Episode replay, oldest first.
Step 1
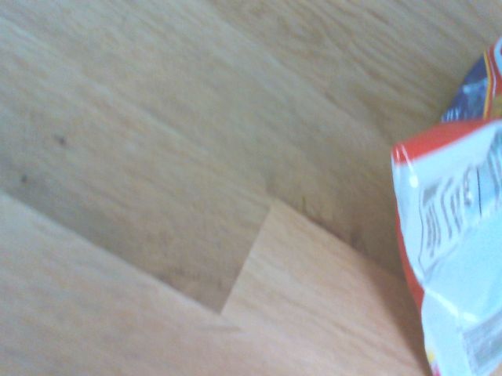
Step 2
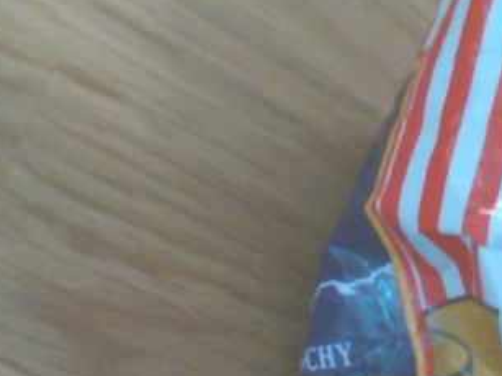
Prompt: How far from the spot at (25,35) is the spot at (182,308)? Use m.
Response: 0.056 m

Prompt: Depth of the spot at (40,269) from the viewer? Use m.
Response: 0.164 m

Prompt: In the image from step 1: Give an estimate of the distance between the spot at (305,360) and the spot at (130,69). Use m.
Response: 0.138 m

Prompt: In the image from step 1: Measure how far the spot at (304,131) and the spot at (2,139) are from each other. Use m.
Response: 0.118 m

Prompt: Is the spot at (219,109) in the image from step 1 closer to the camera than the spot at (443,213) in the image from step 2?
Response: no

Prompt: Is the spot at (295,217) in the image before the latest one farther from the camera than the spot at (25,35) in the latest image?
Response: yes

